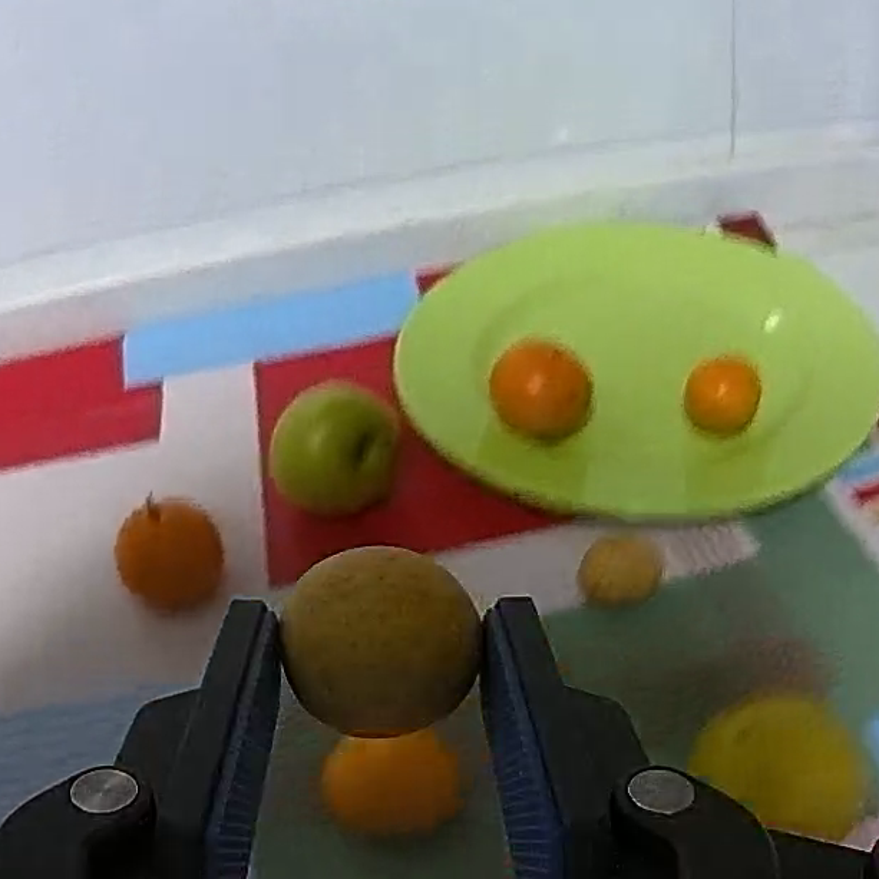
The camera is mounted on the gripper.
> If the orange at <537, 386> rolls and bumps the green apple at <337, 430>, does the green apple get pushed left or right as the camera sees it?
Left.
> If the green apple and the orange at <537, 386> were packed in a box in reverse order from how the photo shows them, which side would the green apple be on, right or left?
Right.
> Suppose the green plate at <640, 301> gets flicked horizontally so it leaves the picture as soon as possible. Does it go right or left?
Right.
